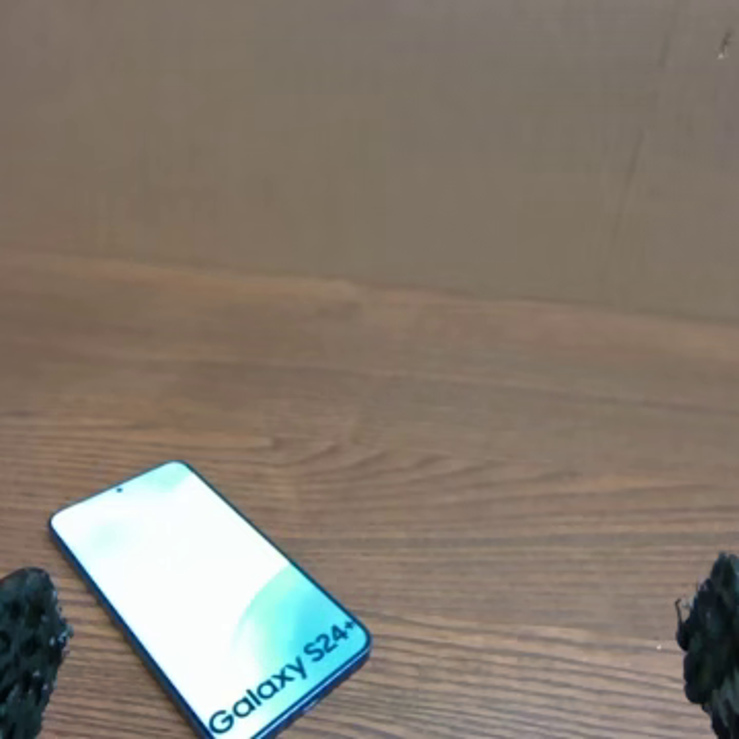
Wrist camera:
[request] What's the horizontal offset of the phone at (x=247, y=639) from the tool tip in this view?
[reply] 5.7 centimetres to the left.
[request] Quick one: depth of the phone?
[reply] 27.0 centimetres.
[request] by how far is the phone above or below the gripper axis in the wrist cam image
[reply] 14.5 centimetres down.
